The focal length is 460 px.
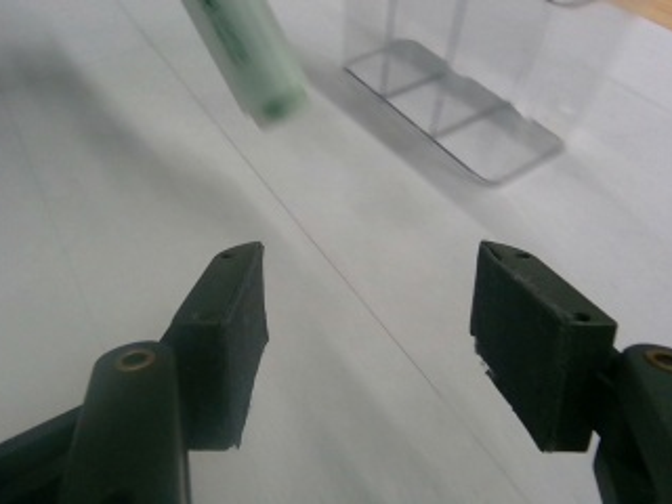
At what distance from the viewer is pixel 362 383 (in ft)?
0.53

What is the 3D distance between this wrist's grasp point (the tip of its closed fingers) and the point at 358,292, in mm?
72

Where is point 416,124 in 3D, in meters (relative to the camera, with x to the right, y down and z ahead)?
(0.043, -0.068, 0.243)

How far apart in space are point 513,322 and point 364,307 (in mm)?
97

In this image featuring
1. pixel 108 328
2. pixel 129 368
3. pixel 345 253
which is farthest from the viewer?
pixel 345 253

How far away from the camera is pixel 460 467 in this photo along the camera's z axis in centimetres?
14.6

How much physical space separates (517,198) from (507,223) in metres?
0.02

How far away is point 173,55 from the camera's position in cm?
28.7

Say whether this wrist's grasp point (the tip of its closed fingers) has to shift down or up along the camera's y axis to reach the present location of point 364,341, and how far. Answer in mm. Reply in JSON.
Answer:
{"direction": "down", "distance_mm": 27}

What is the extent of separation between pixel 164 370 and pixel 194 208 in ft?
0.51

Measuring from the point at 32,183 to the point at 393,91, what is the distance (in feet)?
0.62

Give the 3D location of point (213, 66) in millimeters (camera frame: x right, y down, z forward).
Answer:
(-76, -115, 280)

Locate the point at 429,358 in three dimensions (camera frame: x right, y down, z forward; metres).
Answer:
(0.034, 0.039, 0.168)

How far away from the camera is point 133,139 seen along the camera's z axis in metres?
0.24

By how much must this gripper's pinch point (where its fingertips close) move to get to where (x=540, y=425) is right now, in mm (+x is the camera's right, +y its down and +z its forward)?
(28, 23, -35)

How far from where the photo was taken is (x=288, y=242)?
0.651ft

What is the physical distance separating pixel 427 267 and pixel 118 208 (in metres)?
0.14

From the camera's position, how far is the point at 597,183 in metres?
0.22

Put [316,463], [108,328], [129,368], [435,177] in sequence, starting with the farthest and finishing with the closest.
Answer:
[435,177], [108,328], [316,463], [129,368]

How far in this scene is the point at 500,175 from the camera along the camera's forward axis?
224mm

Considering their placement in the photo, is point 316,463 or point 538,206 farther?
point 538,206

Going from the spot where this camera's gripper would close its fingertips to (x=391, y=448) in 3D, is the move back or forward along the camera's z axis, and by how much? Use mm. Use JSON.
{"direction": "forward", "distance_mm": 37}

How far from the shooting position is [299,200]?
0.699 feet

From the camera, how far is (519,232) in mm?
204

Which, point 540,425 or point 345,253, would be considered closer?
point 540,425

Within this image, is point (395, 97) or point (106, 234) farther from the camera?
point (395, 97)

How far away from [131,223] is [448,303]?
14.2 cm
